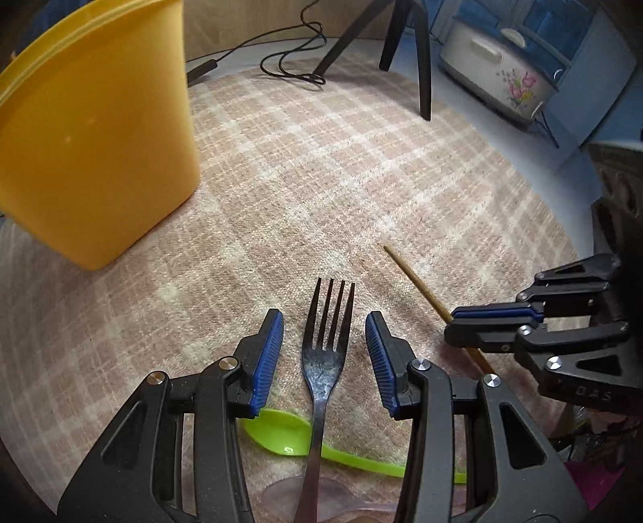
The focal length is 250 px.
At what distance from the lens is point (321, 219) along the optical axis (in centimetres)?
16.1

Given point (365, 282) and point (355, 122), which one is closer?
point (365, 282)

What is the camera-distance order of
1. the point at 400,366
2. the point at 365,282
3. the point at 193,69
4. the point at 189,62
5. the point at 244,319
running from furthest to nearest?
the point at 189,62, the point at 193,69, the point at 365,282, the point at 244,319, the point at 400,366

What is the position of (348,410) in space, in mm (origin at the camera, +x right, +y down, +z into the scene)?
(14, 83, 113)

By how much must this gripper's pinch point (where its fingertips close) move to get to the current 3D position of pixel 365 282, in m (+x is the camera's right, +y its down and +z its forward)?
(0.026, -0.018, 0.016)

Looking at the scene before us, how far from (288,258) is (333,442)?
0.358 feet

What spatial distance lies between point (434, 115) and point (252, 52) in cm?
29.3

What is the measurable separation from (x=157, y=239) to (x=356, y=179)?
148 millimetres

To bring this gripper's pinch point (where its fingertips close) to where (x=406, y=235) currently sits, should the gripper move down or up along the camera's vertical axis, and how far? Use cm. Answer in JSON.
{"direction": "up", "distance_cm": 4.8}

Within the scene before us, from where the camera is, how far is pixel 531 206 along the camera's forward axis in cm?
22.0

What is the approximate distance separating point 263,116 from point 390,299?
0.627 ft

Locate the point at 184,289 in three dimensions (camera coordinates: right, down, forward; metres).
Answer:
(-0.080, 0.020, 0.126)

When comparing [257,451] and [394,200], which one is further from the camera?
[394,200]

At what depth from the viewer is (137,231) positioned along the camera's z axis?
0.410 ft

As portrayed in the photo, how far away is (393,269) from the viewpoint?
0.504 ft

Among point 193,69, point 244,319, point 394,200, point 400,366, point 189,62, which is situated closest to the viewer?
point 400,366

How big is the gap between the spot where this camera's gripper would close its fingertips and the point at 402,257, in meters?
0.07

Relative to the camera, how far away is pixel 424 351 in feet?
0.43

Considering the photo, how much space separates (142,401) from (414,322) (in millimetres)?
143

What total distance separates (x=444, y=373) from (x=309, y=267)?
9.6 cm

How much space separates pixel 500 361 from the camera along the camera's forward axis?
0.14 m

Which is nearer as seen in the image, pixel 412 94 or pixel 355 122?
pixel 355 122

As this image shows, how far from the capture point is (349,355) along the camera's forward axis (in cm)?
12.7

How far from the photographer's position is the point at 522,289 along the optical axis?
0.539ft

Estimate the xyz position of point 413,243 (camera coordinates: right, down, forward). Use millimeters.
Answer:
(63, -8, 165)

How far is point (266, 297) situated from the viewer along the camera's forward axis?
13.4cm

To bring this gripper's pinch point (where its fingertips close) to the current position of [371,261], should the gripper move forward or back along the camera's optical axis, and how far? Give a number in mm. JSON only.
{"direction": "forward", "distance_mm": 23}
